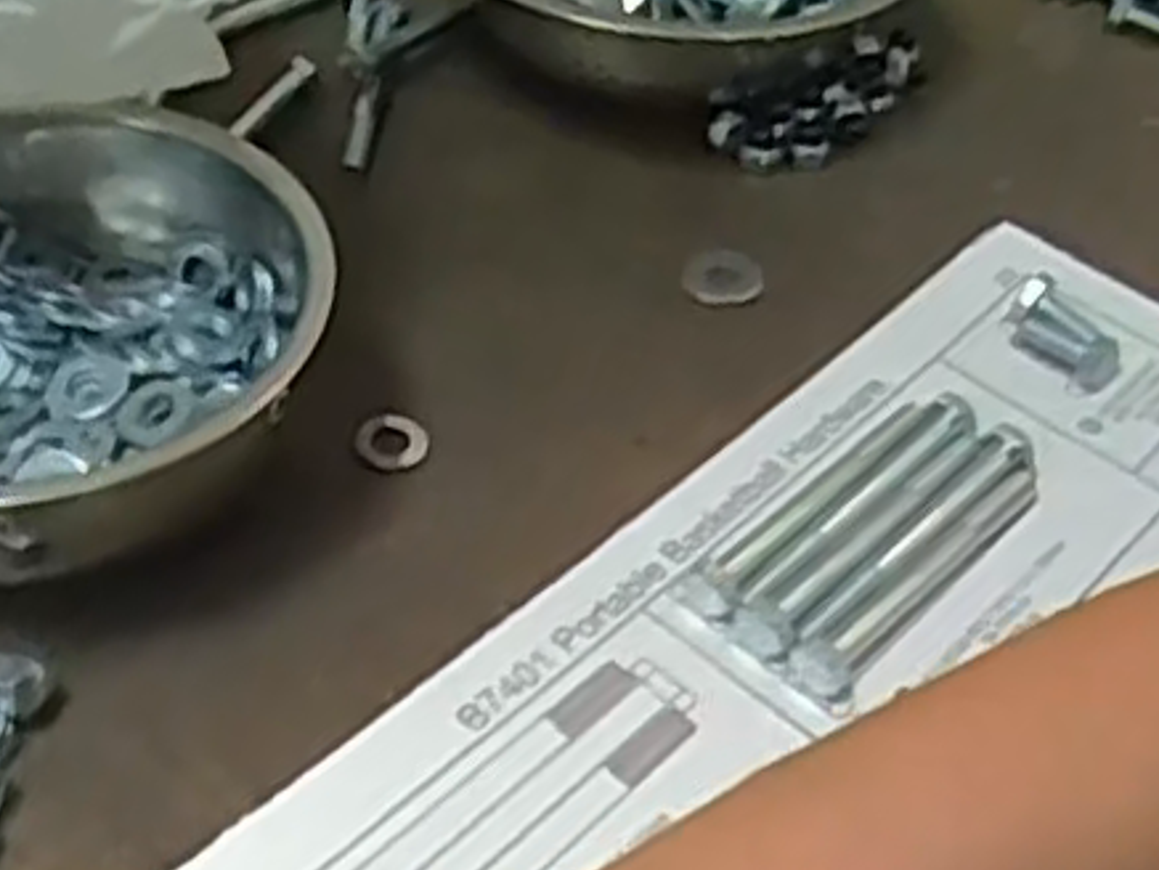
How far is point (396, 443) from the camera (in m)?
0.520
